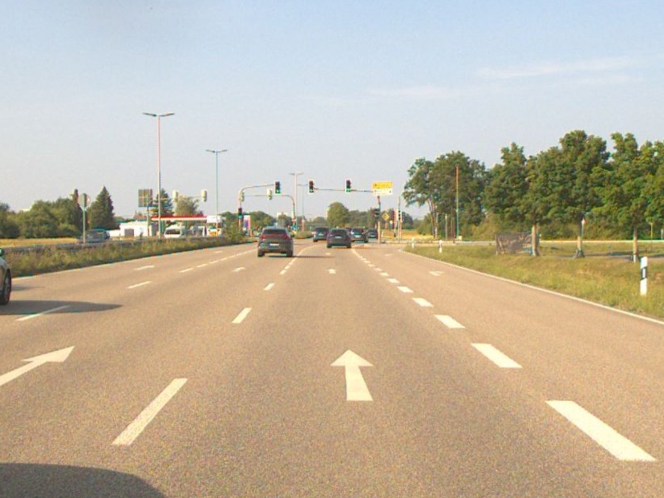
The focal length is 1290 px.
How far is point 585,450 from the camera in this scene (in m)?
9.09

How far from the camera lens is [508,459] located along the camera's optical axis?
847 centimetres

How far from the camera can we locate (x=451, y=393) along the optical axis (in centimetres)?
1215

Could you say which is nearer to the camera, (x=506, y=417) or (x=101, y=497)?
(x=101, y=497)

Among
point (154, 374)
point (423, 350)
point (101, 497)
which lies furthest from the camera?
point (423, 350)

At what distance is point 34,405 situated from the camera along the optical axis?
11.1 m

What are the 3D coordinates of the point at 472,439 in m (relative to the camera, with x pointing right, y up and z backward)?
(1.02, -1.31, -9.42)

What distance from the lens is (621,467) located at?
841cm

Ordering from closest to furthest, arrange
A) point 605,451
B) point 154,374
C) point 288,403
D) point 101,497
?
point 101,497 → point 605,451 → point 288,403 → point 154,374

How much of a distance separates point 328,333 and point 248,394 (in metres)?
7.13

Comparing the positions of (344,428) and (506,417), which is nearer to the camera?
(344,428)

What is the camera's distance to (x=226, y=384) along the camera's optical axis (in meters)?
12.6

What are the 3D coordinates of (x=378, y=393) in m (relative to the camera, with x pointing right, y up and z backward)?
(0.43, -1.28, -12.08)

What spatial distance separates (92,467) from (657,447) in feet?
12.9

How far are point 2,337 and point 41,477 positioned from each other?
403 inches

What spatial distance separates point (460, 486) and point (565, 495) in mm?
619

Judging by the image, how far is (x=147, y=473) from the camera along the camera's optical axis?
8.05 m

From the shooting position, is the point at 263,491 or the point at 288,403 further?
the point at 288,403

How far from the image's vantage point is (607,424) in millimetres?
10270

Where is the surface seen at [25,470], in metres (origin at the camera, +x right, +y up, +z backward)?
(-1.91, -1.32, -8.12)

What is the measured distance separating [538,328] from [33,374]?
30.6 feet

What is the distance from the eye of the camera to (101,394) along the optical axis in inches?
460

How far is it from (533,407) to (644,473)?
299 centimetres
